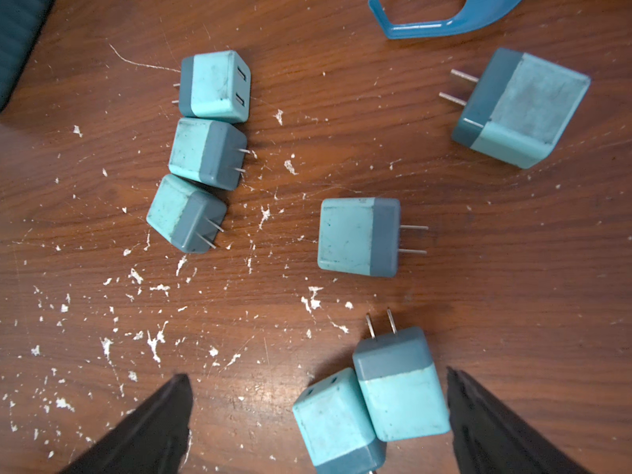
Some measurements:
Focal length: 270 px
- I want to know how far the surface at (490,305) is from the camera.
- Seen from the camera, the surface at (490,305) lies at a depth of 15.8 cm.
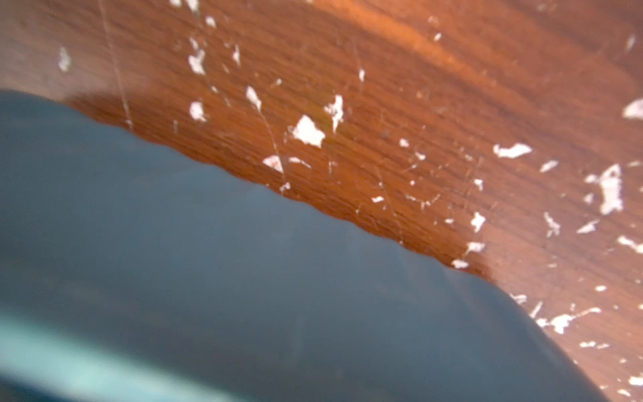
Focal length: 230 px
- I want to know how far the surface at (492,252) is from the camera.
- Seen from the camera, the surface at (492,252) lies at a depth of 8.4 cm.
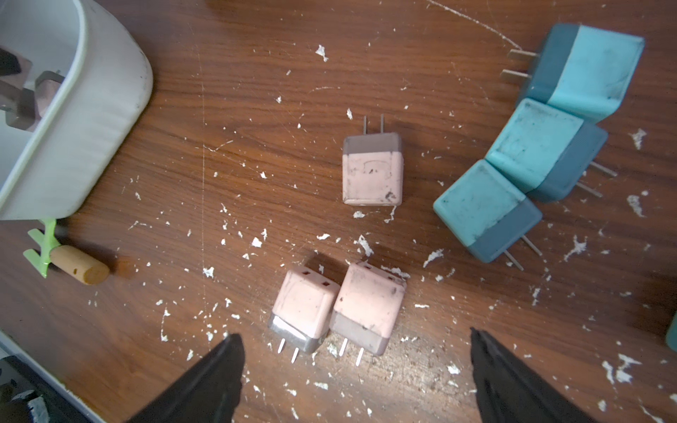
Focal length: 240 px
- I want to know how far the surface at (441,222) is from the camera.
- Seen from the camera, the surface at (441,222) lies at a depth of 17.1 cm.
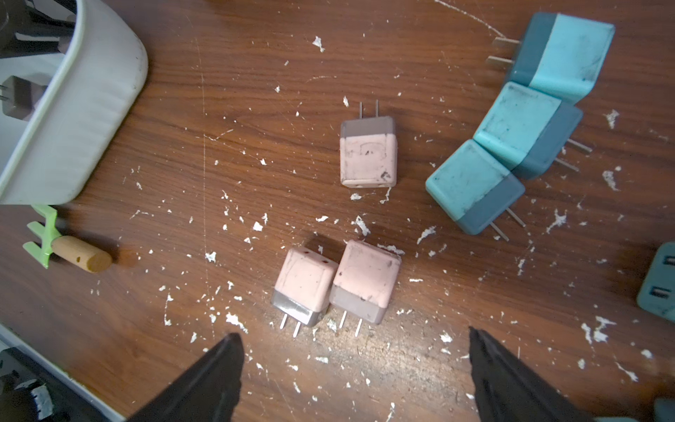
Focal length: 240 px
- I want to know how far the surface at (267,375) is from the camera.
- Seen from the camera, the surface at (267,375) lies at a depth of 21.2 cm.
